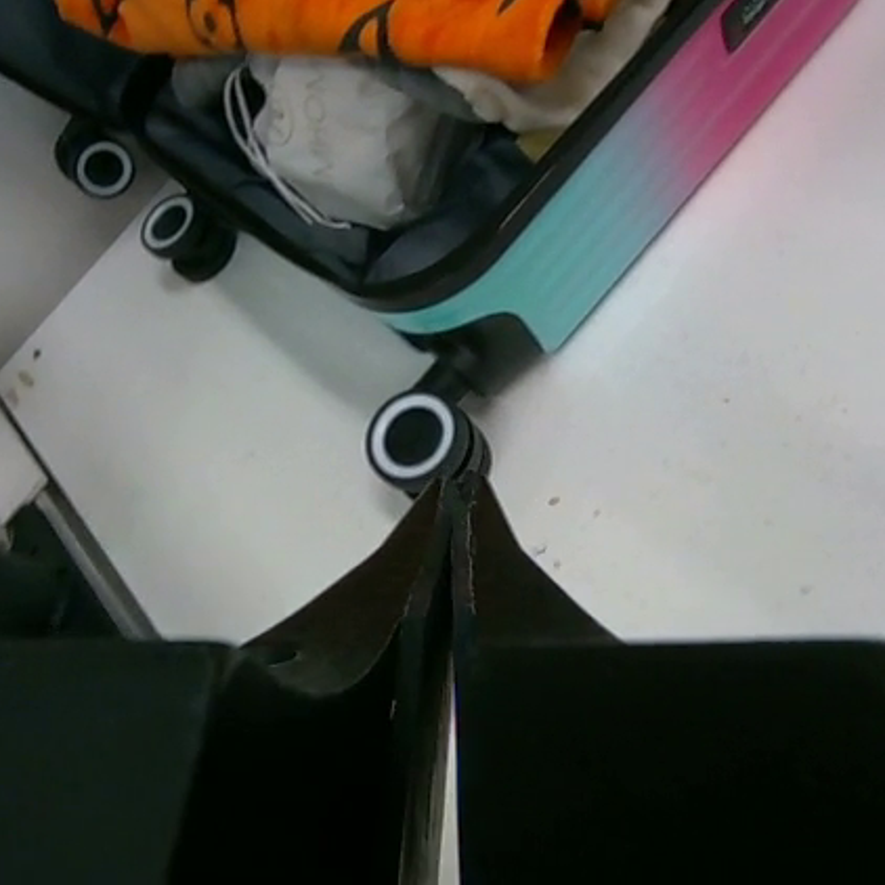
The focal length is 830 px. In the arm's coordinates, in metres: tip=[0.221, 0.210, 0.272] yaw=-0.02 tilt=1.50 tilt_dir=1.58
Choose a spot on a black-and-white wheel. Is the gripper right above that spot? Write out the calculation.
Black-and-white wheel: pixel (414, 437)
Where the gripper would land: (739, 755)
Error right in the picture: about -0.125 m
Error up in the picture: about 0.153 m
Picture right, in the arm's axes = (cos(yaw), sin(yaw)) = (cos(-0.02), sin(-0.02)) = (1.000, -0.020)
Picture up, in the arm's axes = (-sin(yaw), cos(yaw)) = (0.020, 1.000)
Move = error right * picture right + error up * picture up = -0.125 * (1.000, -0.020) + 0.153 * (0.020, 1.000) = (-0.122, 0.155) m
Goal = tip + move = (0.221, 0.210) + (-0.122, 0.155) = (0.099, 0.365) m
Distance to move = sqrt((-0.122)^2 + 0.155^2) = 0.197 m
Lined up (within 0.02 m)? 0.197 >= 0.02, so no
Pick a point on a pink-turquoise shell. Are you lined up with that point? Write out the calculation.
Pink-turquoise shell: pixel (655, 193)
Where the gripper would land: (739, 755)
Error right in the picture: about 0.015 m (measured in the arm's xy plane; from this camera angle, the point appears left of the landing spot)
Error up in the picture: about 0.270 m
Picture right, in the arm's axes = (cos(yaw), sin(yaw)) = (cos(-0.02), sin(-0.02)) = (1.000, -0.020)
Picture up, in the arm's axes = (-sin(yaw), cos(yaw)) = (0.020, 1.000)
Move = error right * picture right + error up * picture up = 0.015 * (1.000, -0.020) + 0.270 * (0.020, 1.000) = (0.020, 0.270) m
Goal = tip + move = (0.221, 0.210) + (0.020, 0.270) = (0.241, 0.480) m
Distance to move = sqrt(0.020^2 + 0.270^2) = 0.271 m
Lined up (within 0.02 m)? 0.271 >= 0.02, so no
